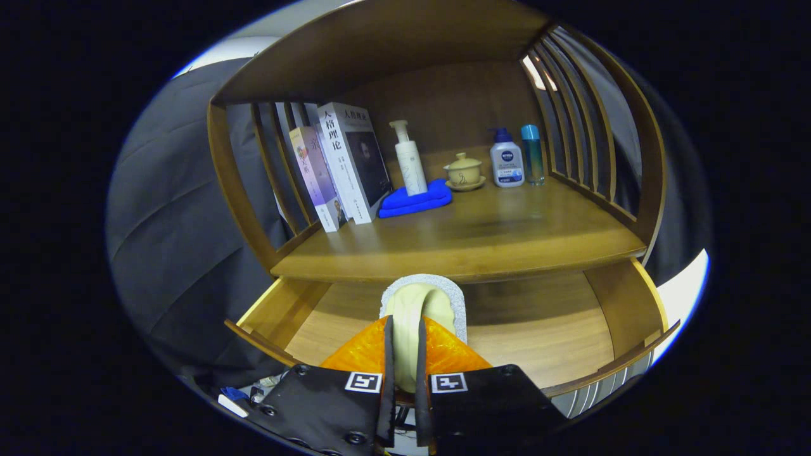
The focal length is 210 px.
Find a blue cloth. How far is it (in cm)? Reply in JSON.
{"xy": [401, 204], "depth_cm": 36.5}
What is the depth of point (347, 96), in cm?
40.3
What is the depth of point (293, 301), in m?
0.302
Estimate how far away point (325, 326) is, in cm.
29.8
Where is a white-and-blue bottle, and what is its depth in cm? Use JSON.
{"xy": [505, 152], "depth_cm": 33.7}
